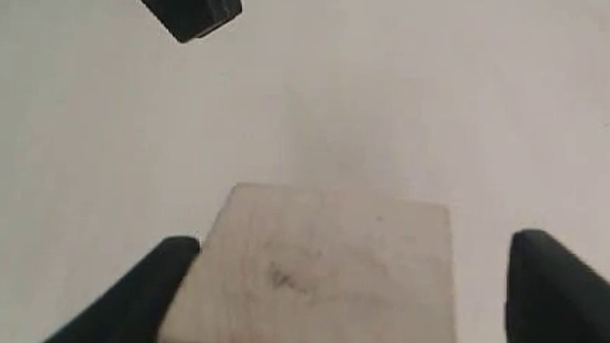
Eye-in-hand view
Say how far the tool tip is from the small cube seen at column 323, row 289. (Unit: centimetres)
Around 2.4cm, I'd say.
